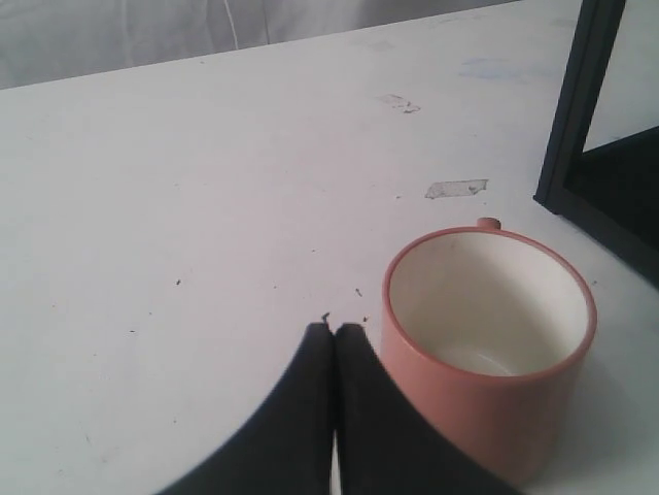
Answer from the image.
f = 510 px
(1) From the camera's point of view, which is nearer: the surface at [73, 85] or the pink mug @ [489, 341]? Tell me briefly.
Solution: It looks like the pink mug @ [489, 341] is nearer.
(2) the surface at [600, 239] further from lens than the surface at [512, 245]
Return a boolean.
Solution: True
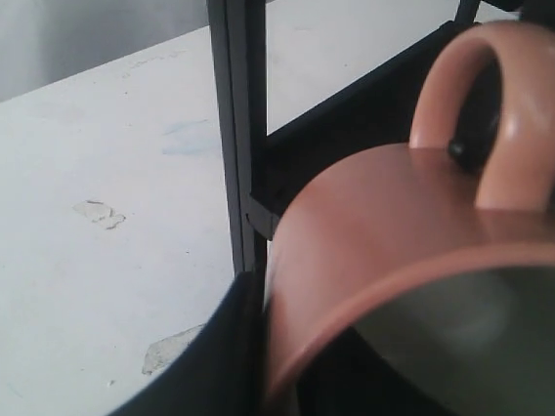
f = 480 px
(3) From the camera's point of view, which is nearer: the surface at [447, 399] or the surface at [174, 164]? Tell me briefly.
Solution: It looks like the surface at [447, 399] is nearer.
(4) the surface at [192, 349] further from lens than the surface at [79, 382]
Return a boolean.
Solution: False
